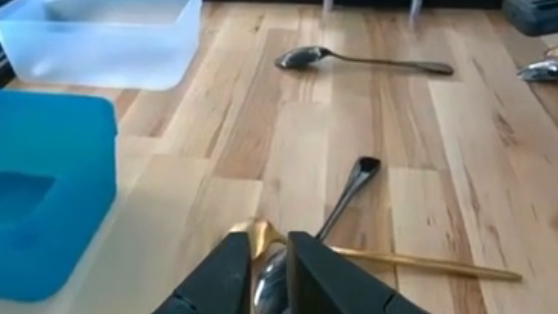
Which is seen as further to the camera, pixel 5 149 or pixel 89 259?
pixel 5 149

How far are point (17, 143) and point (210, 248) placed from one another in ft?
0.574

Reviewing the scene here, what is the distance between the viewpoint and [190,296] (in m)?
0.071

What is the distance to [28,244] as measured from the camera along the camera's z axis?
9.40 inches

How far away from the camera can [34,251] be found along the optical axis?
0.244 metres

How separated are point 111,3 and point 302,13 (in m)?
0.238

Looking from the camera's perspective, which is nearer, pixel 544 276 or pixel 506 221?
pixel 544 276

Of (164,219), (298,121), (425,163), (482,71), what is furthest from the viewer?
(482,71)

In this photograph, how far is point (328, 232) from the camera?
31.9 cm

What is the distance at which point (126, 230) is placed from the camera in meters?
0.315

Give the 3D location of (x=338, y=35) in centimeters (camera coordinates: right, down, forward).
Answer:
(6.6, -13.8, 58.0)

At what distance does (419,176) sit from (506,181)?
0.060 metres

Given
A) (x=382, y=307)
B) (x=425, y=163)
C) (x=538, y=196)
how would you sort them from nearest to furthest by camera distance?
(x=382, y=307)
(x=538, y=196)
(x=425, y=163)

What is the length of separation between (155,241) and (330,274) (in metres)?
0.244

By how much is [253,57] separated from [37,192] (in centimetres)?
27.0

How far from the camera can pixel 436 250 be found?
311 mm

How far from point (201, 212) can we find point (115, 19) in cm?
32.0

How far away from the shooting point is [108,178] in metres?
0.319

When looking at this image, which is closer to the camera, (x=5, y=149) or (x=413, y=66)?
(x=5, y=149)

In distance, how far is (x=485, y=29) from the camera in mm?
598

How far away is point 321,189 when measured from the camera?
0.356 metres

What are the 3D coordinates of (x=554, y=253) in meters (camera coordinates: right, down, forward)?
(0.163, 0.058, 0.312)

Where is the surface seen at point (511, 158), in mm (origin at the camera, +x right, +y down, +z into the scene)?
(172, 1, 391)
